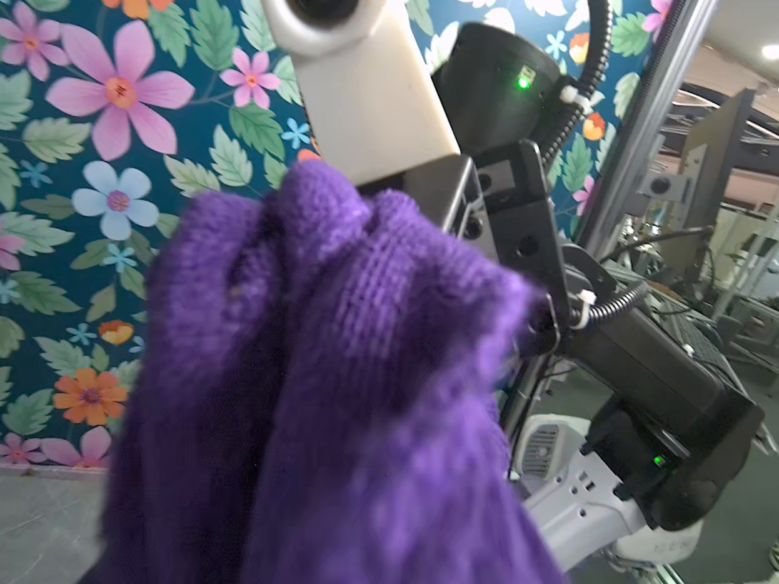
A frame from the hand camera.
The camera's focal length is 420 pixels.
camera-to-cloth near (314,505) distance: 48 mm
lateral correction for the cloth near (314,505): left 10 mm
